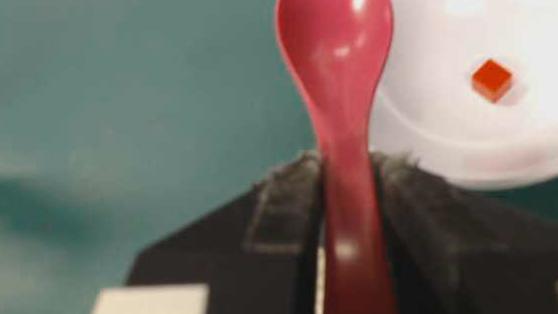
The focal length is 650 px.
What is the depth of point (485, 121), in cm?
33.1
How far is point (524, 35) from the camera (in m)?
0.345
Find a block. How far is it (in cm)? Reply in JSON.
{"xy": [492, 79], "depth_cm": 32.6}
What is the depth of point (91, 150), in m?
0.382
